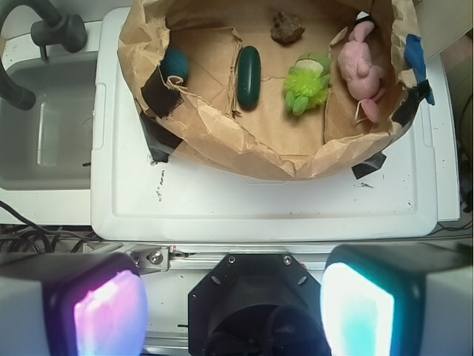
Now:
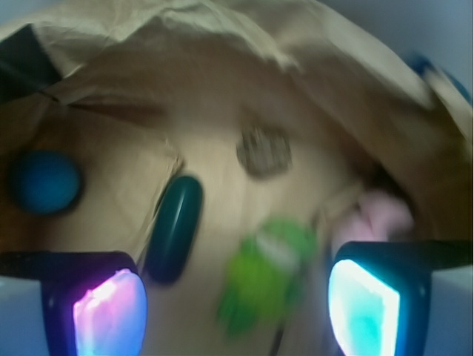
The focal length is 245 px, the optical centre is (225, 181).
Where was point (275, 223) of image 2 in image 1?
[304, 54]
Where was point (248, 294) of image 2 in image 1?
[300, 89]
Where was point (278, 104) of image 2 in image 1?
[288, 0]
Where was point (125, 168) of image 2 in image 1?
[210, 56]
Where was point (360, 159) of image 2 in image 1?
[343, 23]
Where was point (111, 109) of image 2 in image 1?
[193, 27]
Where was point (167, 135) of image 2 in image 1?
[229, 33]
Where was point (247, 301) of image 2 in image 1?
[301, 92]
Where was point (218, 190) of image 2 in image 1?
[266, 56]
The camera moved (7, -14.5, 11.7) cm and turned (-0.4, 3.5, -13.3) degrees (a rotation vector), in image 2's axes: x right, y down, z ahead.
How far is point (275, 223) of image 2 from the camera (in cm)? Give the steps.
Same point in image 1: (304, 54)
Lens distortion: small
Corrected for the turn = (304, 54) rotated by (0.4, -3.5, 13.3) degrees = (315, 74)
Parallax in y = 74 - 223 = -149 px
Pixels from centre = 74 - 181 = -107 px
Depth = (focal length * move down - pixels from centre * move ahead) / parallax = (245 * (-14.5) - (-107) * 11.7) / (-149) = (-3552.5 - (-1251.9)) / (-149) = -2300.6 / (-149) = 15.4 cm
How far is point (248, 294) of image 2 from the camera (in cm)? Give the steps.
Same point in image 1: (300, 89)
Lens distortion: small
Corrected for the turn = (300, 89) rotated by (0.4, -3.5, 13.3) degrees = (303, 107)
Parallax in y = 107 - 294 = -187 px
Pixels from centre = 107 - 181 = -74 px
Depth = (focal length * move down - pixels from centre * move ahead) / parallax = (245 * (-14.5) - (-74) * 11.7) / (-187) = (-3552.5 - (-865.8)) / (-187) = -2686.7 / (-187) = 14.4 cm
